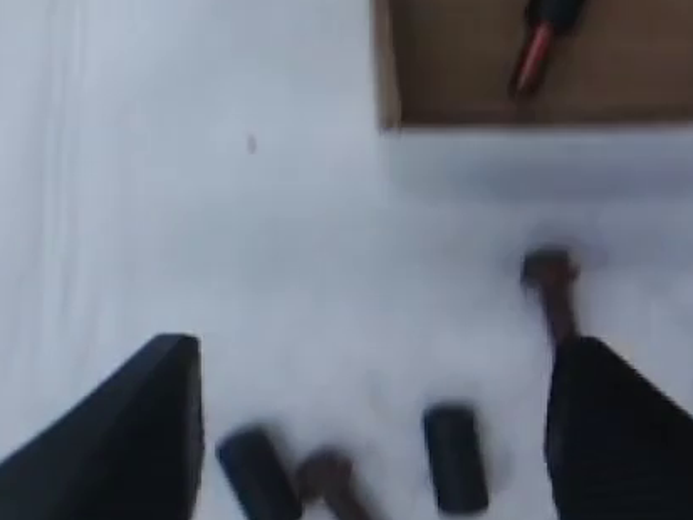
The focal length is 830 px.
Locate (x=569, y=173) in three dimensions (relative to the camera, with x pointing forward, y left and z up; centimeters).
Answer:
(30.0, -8.2, 3.2)

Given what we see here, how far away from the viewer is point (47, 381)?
0.977ft

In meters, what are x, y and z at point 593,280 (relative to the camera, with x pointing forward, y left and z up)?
(0.303, -0.090, -0.007)

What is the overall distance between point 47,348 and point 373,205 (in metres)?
0.124

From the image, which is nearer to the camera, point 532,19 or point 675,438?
point 675,438

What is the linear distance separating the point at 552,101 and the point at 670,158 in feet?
0.160

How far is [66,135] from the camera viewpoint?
0.293 metres

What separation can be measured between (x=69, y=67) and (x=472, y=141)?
0.480 feet

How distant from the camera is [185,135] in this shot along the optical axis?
0.294 m

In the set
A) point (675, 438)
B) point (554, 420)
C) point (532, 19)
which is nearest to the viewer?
point (675, 438)

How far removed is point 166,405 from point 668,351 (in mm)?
235

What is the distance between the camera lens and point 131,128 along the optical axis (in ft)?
0.963

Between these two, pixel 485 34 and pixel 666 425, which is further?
pixel 485 34

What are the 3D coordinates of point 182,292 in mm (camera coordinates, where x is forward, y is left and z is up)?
(297, 58, -11)

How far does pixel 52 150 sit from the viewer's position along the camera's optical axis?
0.293 m

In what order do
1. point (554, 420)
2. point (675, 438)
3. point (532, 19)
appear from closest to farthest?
point (675, 438) < point (554, 420) < point (532, 19)

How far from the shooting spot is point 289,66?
0.294 metres

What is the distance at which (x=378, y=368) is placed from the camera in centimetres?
30.1

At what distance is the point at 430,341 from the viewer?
0.989 feet

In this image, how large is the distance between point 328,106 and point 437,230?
6.0 centimetres

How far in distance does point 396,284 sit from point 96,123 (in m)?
0.121

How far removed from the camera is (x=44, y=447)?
9.2 centimetres
